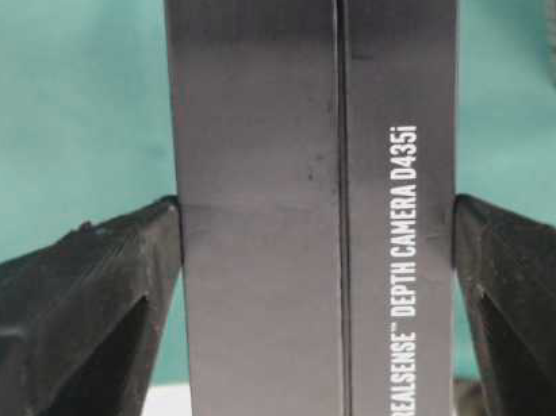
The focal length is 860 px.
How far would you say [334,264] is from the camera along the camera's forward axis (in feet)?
0.517

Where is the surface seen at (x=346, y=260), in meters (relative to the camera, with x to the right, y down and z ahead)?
(0.013, 0.010, 0.157)

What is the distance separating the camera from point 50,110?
0.421m

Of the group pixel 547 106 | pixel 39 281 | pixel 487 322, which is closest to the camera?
pixel 39 281

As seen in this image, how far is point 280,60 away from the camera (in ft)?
0.484

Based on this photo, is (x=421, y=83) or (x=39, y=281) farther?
(x=421, y=83)

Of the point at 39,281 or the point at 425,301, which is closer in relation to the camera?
the point at 39,281

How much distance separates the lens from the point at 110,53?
1.338 ft

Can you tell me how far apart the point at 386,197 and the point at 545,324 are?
0.157 ft

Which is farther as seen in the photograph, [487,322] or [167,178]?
[167,178]

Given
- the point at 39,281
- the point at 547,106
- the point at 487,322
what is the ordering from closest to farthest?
the point at 39,281
the point at 487,322
the point at 547,106

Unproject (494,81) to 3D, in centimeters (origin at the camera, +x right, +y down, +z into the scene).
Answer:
(10.4, -6.1, 40.9)

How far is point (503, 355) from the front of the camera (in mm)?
134

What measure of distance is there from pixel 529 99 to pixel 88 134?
216 millimetres

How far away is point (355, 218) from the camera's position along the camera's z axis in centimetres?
15.5

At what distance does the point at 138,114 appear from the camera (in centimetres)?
42.1

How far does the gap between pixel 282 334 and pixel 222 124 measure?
4.1 cm

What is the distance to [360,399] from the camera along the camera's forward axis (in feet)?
0.540

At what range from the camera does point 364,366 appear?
0.163m

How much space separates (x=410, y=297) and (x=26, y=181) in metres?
0.319

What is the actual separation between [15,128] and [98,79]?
1.97 inches

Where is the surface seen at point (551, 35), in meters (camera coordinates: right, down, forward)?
(0.127, -0.080, 0.394)

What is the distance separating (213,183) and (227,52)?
0.077ft
